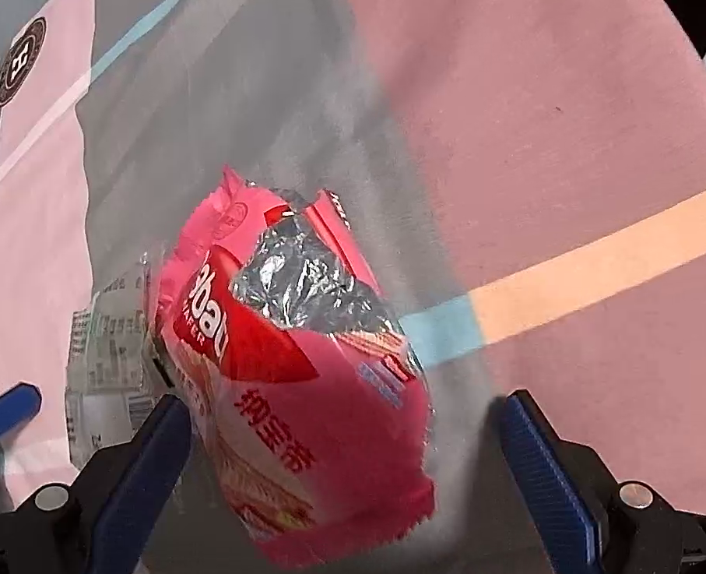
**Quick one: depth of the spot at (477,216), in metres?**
0.13 metres

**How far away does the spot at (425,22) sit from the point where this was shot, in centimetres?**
14 centimetres

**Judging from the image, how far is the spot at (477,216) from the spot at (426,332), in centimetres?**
4 centimetres

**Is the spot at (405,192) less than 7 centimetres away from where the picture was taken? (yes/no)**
no

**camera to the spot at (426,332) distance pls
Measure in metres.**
0.13 metres

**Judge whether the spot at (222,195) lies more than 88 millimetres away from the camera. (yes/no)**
yes

